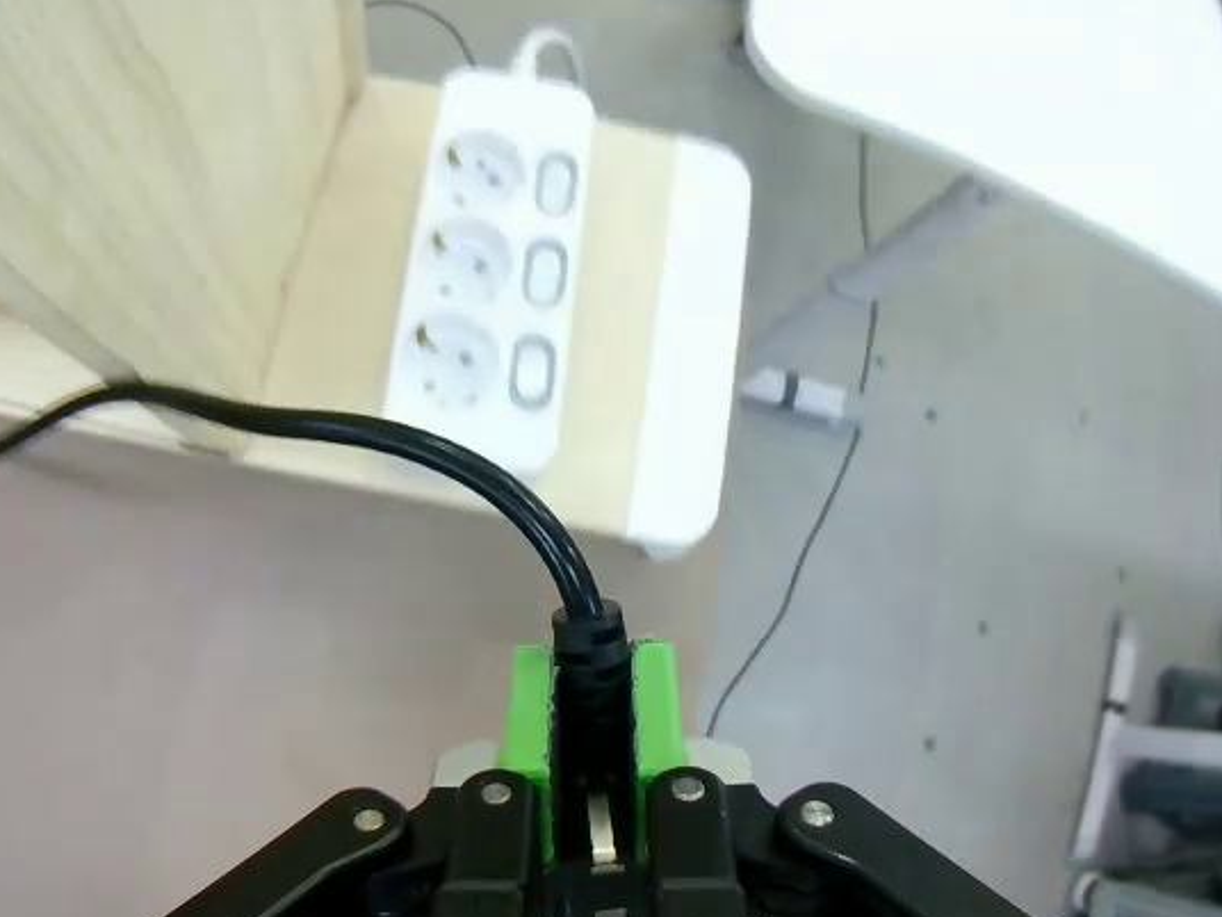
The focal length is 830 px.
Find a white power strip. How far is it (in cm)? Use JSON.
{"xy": [504, 297], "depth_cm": 32.1}
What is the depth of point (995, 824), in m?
1.35
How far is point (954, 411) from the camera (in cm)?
146.1
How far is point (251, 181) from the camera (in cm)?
25.7
